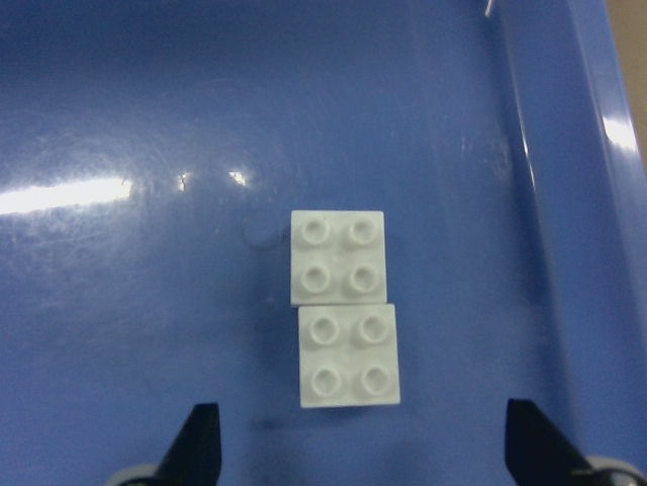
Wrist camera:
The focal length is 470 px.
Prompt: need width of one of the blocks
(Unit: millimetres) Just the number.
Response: 31

